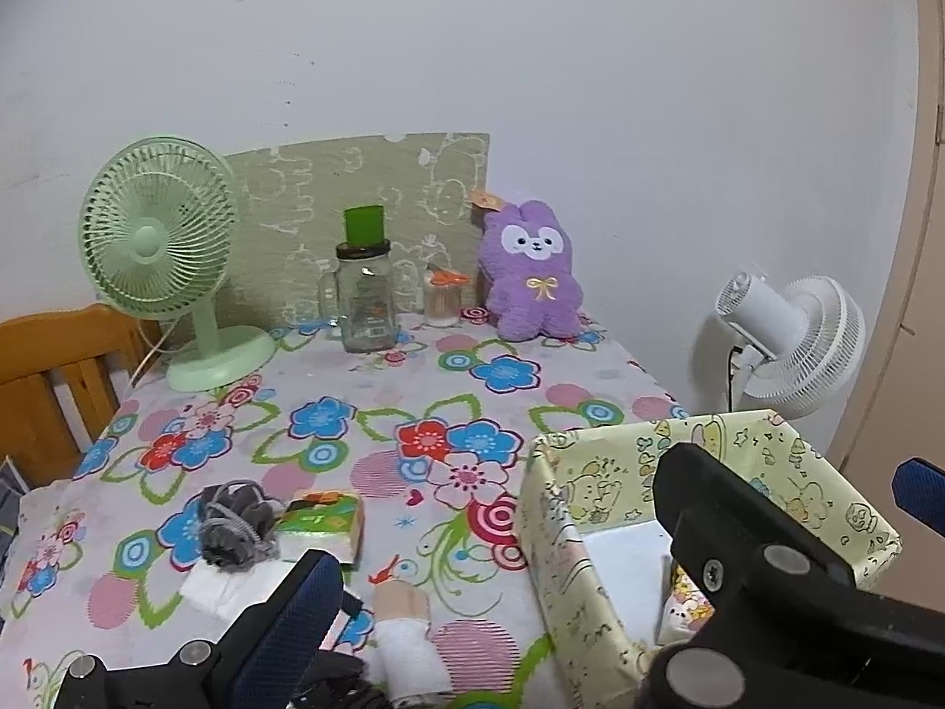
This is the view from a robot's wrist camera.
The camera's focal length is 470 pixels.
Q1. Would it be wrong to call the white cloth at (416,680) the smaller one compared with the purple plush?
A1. No

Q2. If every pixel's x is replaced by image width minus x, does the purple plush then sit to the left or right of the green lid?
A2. Left

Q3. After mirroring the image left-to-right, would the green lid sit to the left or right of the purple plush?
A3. Right

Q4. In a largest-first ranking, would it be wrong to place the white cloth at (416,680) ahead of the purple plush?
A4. Yes

